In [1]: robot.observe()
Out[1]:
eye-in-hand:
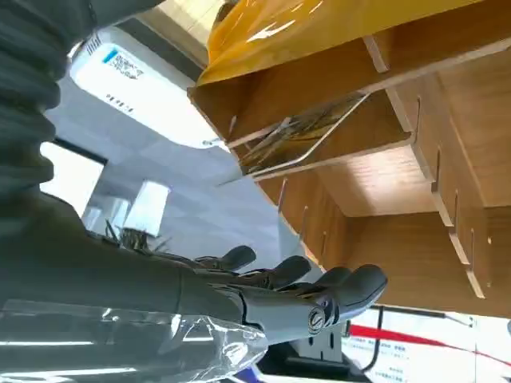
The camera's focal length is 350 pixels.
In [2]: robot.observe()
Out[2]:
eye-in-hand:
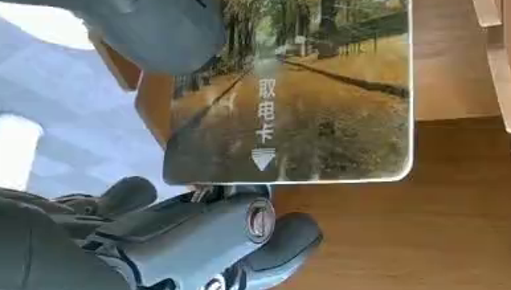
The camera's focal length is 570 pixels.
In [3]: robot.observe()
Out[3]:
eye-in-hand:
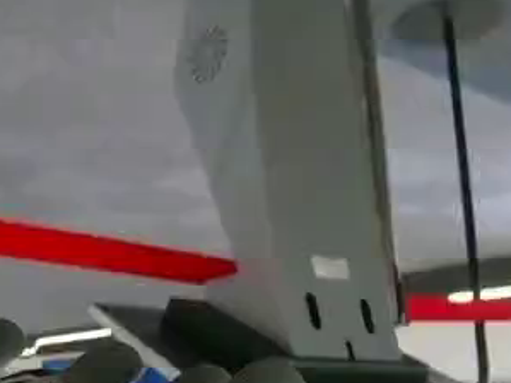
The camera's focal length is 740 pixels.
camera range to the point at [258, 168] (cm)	103.4
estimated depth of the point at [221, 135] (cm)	111.0
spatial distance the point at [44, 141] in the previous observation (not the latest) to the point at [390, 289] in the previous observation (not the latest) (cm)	316.5
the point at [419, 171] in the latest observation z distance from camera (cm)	346.5
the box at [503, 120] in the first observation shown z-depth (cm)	15.0
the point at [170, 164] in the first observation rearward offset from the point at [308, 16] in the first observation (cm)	241.0
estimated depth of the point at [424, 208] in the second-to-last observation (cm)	21.8
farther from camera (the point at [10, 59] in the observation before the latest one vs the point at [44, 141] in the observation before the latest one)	point at [44, 141] in the observation before the latest one
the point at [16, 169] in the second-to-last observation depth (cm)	282.5
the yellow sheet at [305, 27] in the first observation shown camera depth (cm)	12.9
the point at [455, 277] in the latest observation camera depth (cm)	503.8
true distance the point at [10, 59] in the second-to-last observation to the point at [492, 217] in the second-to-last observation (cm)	227.1
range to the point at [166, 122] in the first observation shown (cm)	29.3
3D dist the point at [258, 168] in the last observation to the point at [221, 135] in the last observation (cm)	10.6
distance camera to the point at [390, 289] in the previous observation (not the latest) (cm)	21.5
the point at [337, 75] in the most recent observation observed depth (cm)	121.9
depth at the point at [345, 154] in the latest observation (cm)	117.2
